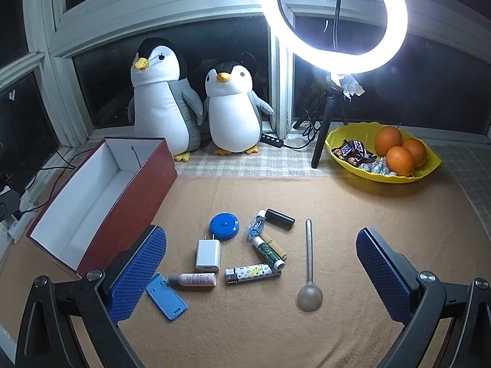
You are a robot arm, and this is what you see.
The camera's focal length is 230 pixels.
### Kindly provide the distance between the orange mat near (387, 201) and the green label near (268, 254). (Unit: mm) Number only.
272

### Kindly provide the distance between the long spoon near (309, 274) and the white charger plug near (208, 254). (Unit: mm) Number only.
157

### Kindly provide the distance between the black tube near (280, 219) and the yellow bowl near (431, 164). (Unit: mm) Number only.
401

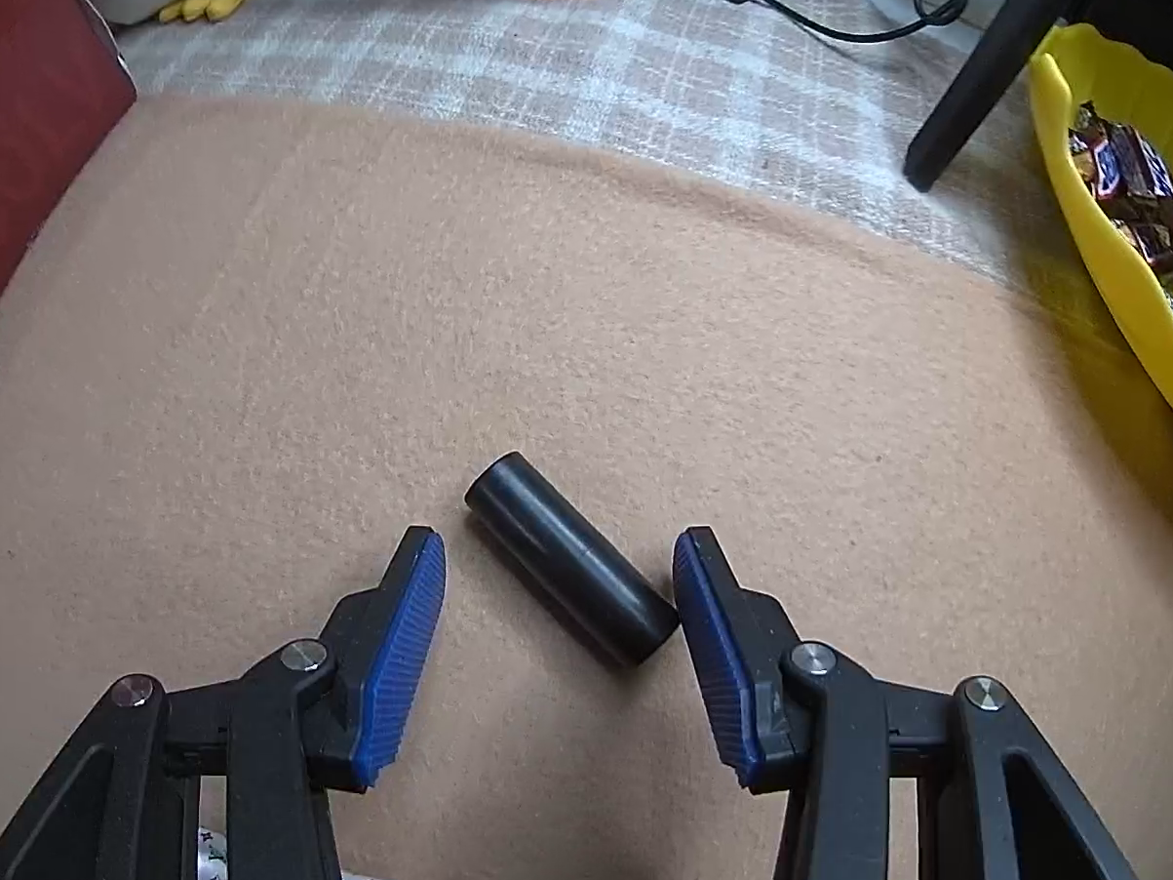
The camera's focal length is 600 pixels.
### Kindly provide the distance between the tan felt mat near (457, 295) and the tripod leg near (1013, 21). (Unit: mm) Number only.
192

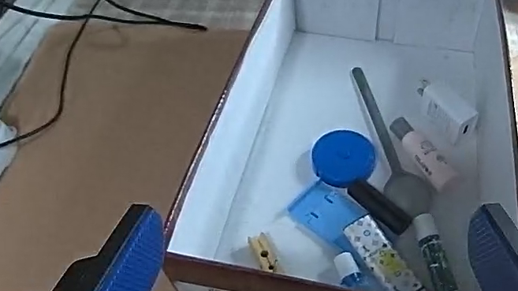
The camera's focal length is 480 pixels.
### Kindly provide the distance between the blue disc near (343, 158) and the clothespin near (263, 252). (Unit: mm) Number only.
97

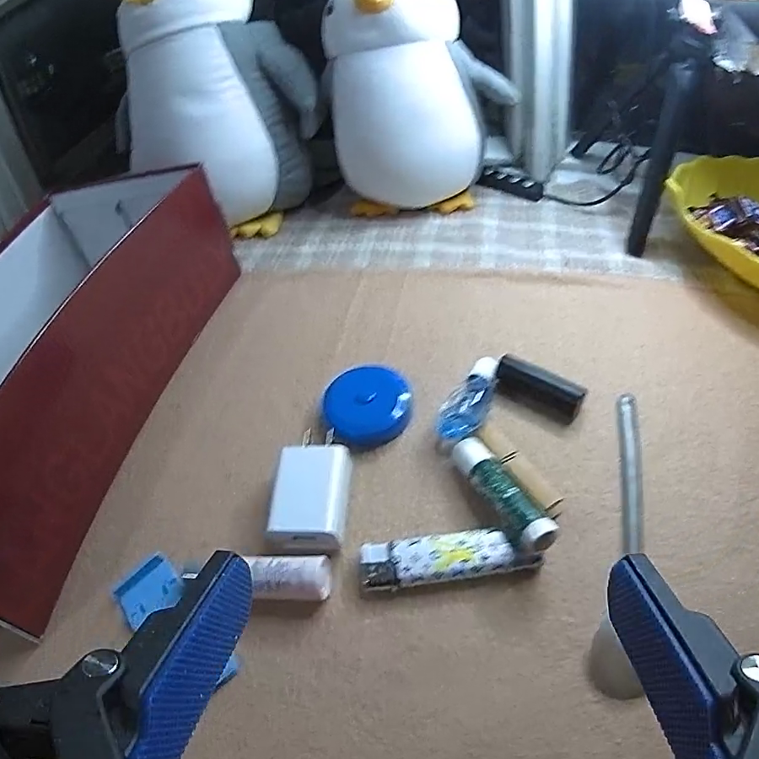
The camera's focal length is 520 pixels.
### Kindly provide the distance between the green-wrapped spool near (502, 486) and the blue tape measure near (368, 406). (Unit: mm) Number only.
88

